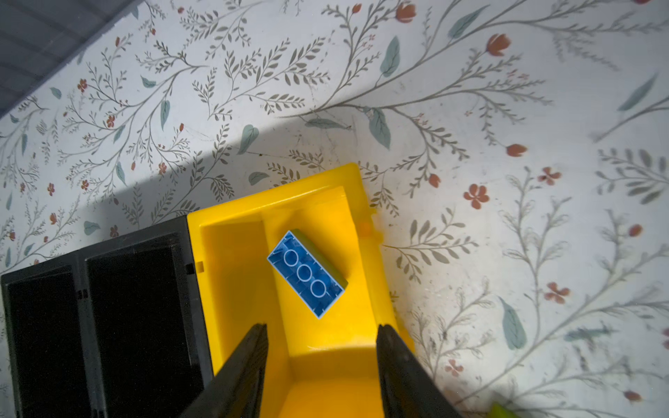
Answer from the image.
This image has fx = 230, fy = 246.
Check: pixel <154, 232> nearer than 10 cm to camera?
no
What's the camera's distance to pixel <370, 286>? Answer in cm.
I'd say 12.6 cm.
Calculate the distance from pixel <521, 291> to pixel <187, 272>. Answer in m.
Roughly 0.239 m.
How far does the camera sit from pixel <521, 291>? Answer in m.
Depth: 0.169 m.
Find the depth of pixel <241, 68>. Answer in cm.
Around 24.4 cm.
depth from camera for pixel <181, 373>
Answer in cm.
Looks like 24.8 cm.
